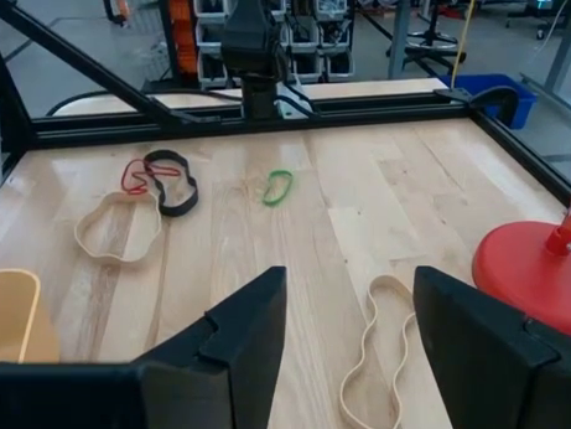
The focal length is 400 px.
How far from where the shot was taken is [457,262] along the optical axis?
1.357 feet

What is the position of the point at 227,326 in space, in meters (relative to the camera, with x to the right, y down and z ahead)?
(-0.010, 0.020, 0.071)

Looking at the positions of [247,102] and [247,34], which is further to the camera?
[247,102]

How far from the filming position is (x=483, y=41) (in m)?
3.497

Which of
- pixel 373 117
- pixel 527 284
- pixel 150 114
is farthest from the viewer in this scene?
pixel 373 117

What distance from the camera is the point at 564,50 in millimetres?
2494

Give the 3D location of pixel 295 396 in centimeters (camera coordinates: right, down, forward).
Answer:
(0.8, 14.1, 31.1)

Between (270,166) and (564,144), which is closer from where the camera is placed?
(270,166)

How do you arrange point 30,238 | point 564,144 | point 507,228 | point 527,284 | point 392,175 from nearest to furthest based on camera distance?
point 527,284 → point 507,228 → point 30,238 → point 392,175 → point 564,144

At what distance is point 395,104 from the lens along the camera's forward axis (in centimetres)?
68.2

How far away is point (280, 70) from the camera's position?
60.3 cm

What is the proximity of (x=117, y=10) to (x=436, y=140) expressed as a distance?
4.012 m

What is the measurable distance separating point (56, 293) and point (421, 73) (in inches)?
118.41

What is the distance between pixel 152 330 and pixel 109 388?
1.161 feet

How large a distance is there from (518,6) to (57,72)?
15.170 ft

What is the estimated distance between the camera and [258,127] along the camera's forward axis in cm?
63.6

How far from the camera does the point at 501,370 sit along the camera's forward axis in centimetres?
6.4

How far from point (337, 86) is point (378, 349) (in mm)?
553

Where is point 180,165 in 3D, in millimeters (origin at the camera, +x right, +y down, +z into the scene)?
(-146, -69, 571)

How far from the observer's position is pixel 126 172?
22.16 inches

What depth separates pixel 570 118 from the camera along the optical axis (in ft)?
7.941

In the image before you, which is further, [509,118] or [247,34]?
[509,118]

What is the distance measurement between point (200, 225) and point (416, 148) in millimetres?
342
